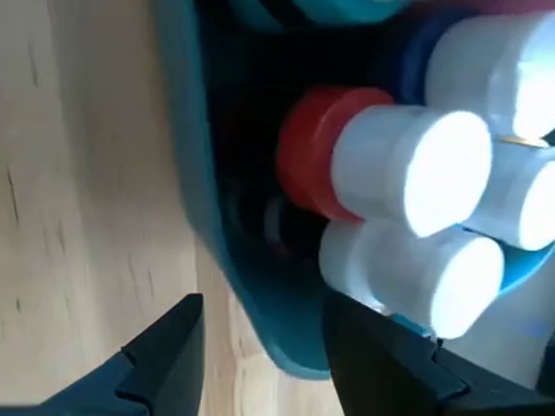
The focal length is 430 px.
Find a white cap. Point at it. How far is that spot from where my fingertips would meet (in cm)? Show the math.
Where the fingertips would meet: pixel (272, 307), depth: about 10.9 cm
White cap: pixel (413, 149), depth: about 8.2 cm
Ahead = object depth - fingertip depth = 8.2 - 10.9 = -2.7 cm
Right of the fingertips: about 2.4 cm
Down from the fingertips: about -3.5 cm
Distance = sqrt(ahead^2 + right^2 + down^2) = sqrt((-2.7)^2 + 2.4^2 + (-3.5)^2) = 5.0 cm
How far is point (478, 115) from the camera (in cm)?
9.1
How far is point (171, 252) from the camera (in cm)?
17.9
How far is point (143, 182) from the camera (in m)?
0.16
